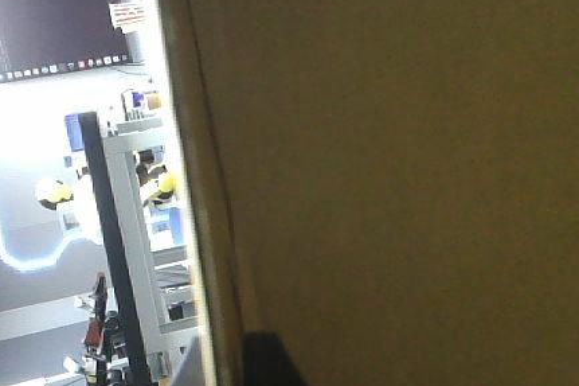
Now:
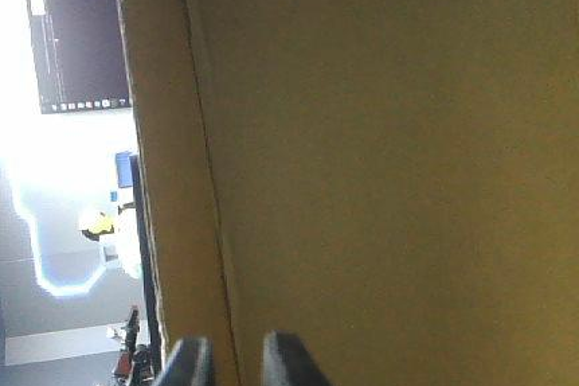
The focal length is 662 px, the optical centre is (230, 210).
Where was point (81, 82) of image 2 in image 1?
[25, 48]
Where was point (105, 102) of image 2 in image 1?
[53, 68]
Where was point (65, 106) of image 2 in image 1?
[11, 75]
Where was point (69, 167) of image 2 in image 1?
[22, 138]
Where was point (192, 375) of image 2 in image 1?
on the gripper
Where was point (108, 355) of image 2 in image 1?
[77, 326]
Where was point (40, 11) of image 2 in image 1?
out of view
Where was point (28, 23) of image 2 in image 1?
out of view
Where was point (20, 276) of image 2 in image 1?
out of view
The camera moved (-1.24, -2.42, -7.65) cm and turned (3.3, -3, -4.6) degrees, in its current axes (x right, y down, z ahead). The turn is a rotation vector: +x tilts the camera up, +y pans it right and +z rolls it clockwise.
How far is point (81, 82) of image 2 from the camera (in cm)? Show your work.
Match in image 1: (25, 48)
Lens distortion: small
With the camera's turn undone = (25, 48) rotated by (-3.3, 3, 4.6) degrees = (76, 76)
Shift in y = 76 - 82 = -6 px, too small to triangulate
Depth by eye ~ 526.9 cm
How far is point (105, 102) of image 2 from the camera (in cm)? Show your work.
Match in image 1: (53, 68)
Lens distortion: small
With the camera's turn undone = (53, 68) rotated by (-3.3, 3, 4.6) degrees = (101, 97)
Shift in y = 97 - 102 = -5 px, too small to triangulate
Depth by eye ~ 530.3 cm
